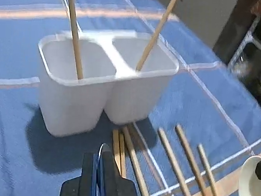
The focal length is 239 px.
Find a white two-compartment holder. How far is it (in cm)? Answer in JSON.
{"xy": [107, 86], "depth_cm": 23.3}
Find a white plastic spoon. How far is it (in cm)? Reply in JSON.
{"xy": [255, 195], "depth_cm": 16.2}
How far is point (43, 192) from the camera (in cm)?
22.3
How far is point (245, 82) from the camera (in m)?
1.592
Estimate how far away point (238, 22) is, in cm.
136.3
